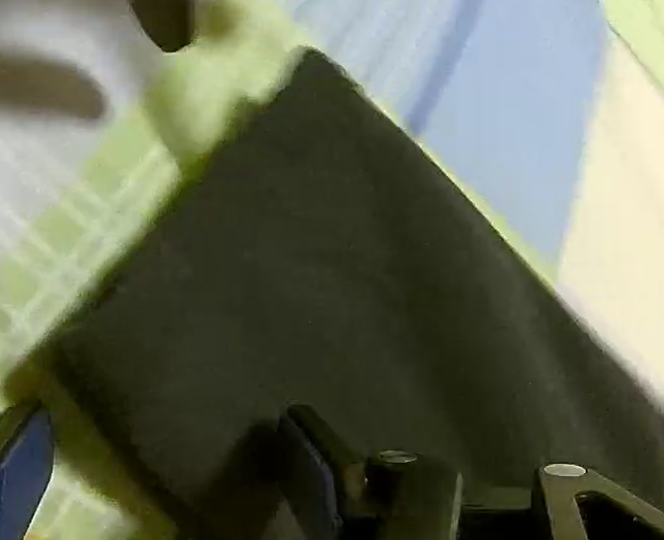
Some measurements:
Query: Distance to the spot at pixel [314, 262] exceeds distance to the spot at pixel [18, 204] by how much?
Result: 3.4 centimeters
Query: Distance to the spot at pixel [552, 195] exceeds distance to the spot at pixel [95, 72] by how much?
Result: 7.2 centimeters
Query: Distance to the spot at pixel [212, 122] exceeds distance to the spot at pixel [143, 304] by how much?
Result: 2.5 centimeters
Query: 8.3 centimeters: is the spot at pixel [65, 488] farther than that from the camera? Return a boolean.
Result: true
